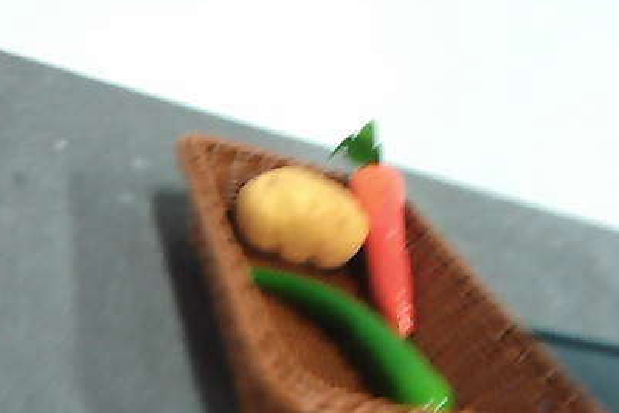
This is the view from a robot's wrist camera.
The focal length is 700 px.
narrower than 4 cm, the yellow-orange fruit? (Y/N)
N
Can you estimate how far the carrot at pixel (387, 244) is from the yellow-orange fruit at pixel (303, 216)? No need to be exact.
7 cm
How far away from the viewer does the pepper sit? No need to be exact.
40 cm
